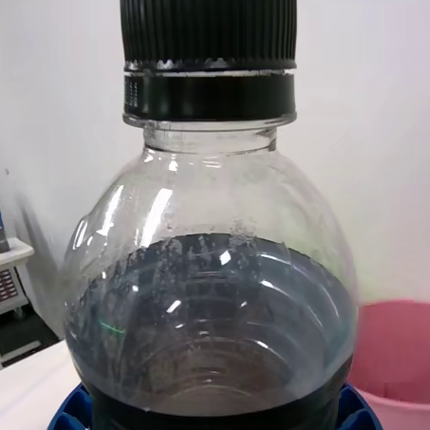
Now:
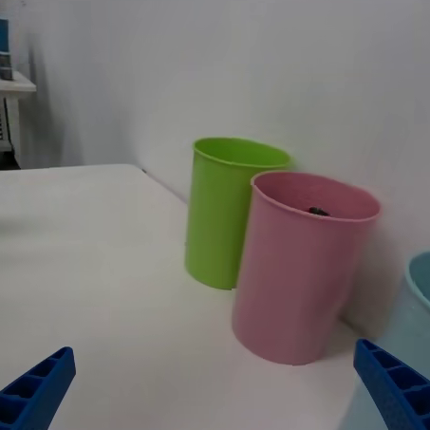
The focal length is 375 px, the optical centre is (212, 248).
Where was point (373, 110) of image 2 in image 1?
[424, 202]
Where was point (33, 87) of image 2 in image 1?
[31, 250]
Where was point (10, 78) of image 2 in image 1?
[8, 248]
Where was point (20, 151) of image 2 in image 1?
[36, 300]
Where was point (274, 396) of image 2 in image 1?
out of view
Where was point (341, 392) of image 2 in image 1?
out of view
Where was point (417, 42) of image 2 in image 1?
out of view
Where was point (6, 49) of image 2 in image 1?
out of view
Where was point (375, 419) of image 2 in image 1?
out of view
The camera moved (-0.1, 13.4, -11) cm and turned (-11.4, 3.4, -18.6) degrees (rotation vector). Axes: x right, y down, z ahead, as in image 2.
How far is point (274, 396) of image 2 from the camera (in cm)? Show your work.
Match in image 1: out of view, so can't triangulate
Depth ≈ 45.6 cm
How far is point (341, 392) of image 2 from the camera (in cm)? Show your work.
Match in image 1: out of view, so can't triangulate
Depth ≈ 47.5 cm
